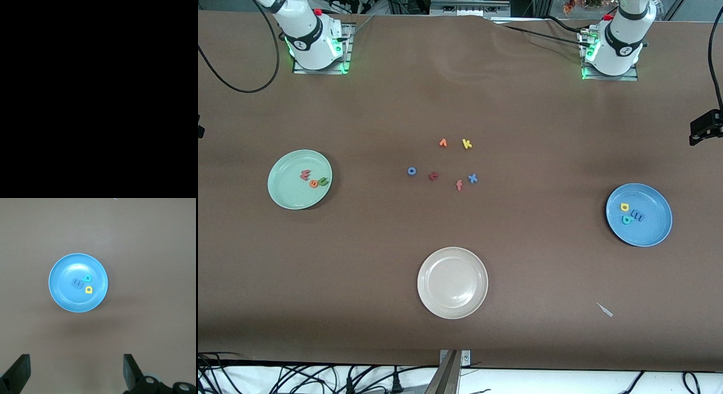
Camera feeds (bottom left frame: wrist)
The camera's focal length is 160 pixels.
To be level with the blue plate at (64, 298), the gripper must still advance 38.8 cm.
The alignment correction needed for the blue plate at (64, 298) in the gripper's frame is 7.0 cm to the left and 2.7 cm up.
